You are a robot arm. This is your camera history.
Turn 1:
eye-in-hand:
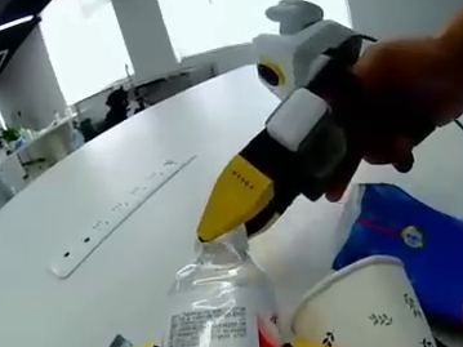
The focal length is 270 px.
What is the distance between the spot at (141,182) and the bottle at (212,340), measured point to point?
~0.367m

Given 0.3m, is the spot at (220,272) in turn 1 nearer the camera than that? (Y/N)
Y

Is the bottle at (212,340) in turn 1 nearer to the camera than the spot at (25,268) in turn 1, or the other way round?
the bottle at (212,340) in turn 1

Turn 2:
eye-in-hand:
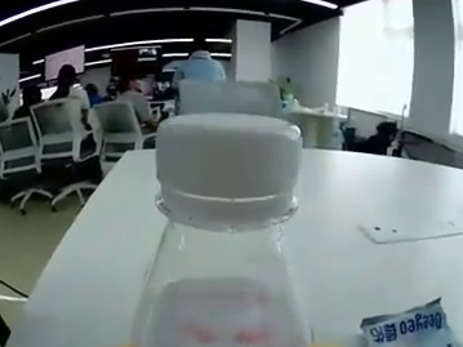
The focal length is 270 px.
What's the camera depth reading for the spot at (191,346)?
~0.059m

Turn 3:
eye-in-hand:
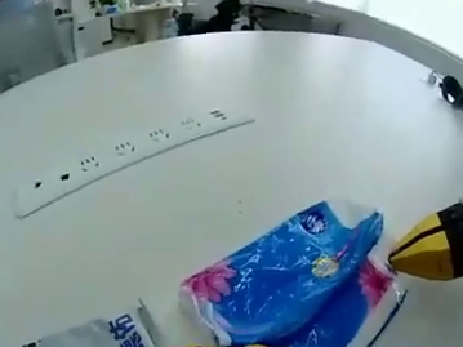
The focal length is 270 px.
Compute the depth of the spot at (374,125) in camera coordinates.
~0.376m

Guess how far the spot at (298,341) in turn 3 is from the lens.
~0.128m

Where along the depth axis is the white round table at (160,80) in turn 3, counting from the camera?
~0.454m

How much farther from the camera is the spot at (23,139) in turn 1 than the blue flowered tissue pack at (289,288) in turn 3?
2.335m

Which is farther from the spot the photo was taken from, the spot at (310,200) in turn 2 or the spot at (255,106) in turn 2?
the spot at (255,106) in turn 2

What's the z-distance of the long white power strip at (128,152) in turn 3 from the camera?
~0.276m

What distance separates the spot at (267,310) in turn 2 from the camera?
~0.064m

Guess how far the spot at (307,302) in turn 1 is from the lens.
~0.107m

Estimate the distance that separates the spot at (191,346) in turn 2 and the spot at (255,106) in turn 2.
~1.146m

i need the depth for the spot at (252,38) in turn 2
~5.277m

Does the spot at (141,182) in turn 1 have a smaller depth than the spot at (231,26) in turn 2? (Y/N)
Y

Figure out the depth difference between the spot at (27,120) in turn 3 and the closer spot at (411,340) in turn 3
~0.228m

